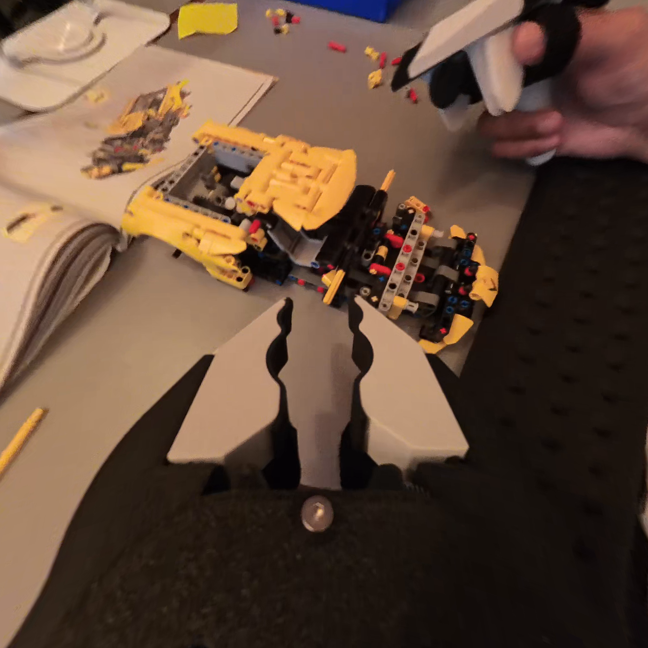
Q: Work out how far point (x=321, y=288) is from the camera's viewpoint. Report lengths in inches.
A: 8.0 inches
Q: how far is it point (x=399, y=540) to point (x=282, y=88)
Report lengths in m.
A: 0.408 meters
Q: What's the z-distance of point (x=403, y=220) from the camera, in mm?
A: 203 millimeters
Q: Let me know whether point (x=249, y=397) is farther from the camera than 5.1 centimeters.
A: Yes
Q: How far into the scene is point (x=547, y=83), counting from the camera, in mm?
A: 195 millimeters
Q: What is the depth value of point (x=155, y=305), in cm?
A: 21.0 centimeters
